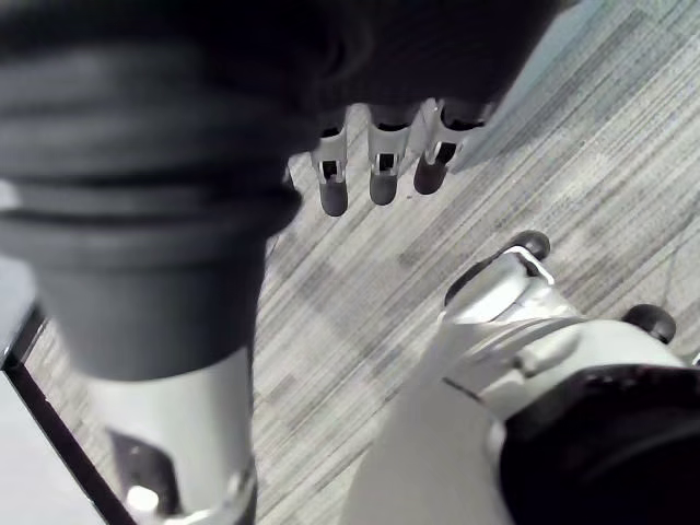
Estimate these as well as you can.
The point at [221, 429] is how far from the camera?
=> Approximately 7.1 cm
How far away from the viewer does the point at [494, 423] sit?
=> Approximately 15.1 cm
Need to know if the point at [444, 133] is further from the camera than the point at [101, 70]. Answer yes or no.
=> Yes
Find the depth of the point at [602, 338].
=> Approximately 16.1 cm
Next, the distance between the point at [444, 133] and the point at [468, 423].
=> Approximately 13.8 cm
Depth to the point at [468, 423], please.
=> Approximately 16.2 cm
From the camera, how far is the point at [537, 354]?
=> Approximately 16.4 cm
